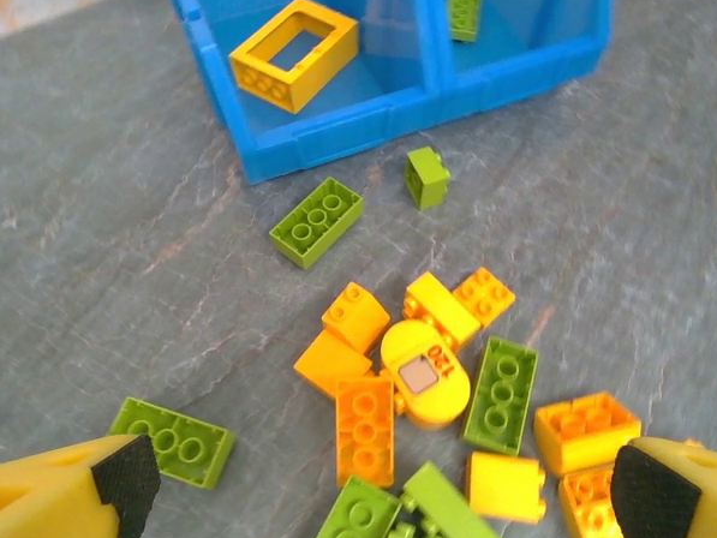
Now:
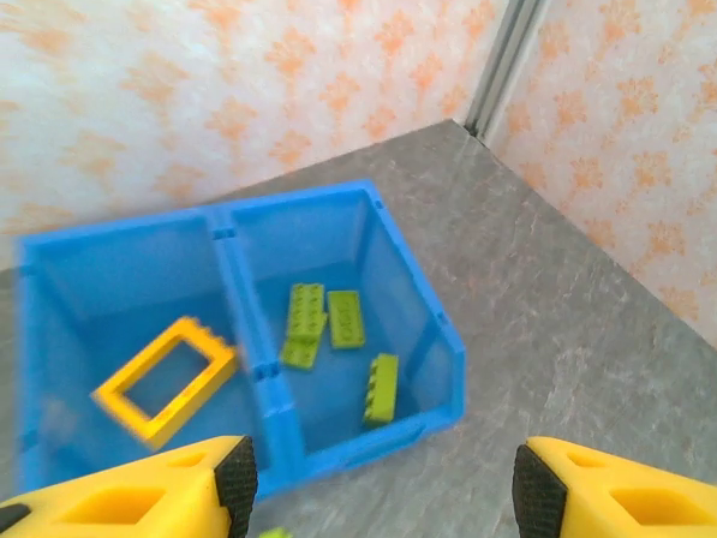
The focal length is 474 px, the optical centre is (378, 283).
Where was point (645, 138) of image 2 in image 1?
out of view
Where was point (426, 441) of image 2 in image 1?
[560, 102]
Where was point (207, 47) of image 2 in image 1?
out of view
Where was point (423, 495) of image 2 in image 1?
[563, 142]
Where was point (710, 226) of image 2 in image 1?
out of view
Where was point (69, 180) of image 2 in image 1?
out of view
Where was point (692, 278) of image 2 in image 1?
out of view
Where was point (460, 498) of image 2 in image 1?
[603, 144]
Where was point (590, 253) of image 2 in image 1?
out of view
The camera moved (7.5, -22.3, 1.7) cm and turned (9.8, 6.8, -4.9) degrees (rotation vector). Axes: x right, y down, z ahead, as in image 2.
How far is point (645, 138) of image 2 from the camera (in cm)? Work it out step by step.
Same point in image 1: out of view, so can't triangulate
Depth ≈ 59.3 cm
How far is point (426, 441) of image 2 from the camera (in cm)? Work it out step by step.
Same point in image 1: (560, 102)
Lens distortion: small
Corrected for the turn = (560, 102) rotated by (-9.8, -6.8, 4.9) degrees = (502, 207)
Disparity in y = 207 - 441 = -234 px
Pixels from centre = 207 - 283 = -76 px
Depth = (focal length * move down - pixels from centre * move ahead) / disparity = (474 * (-22.3) - (-76) * 1.7) / (-234) = (-10570.2 - (-129.2)) / (-234) = -10441 / (-234) = 44.6 cm
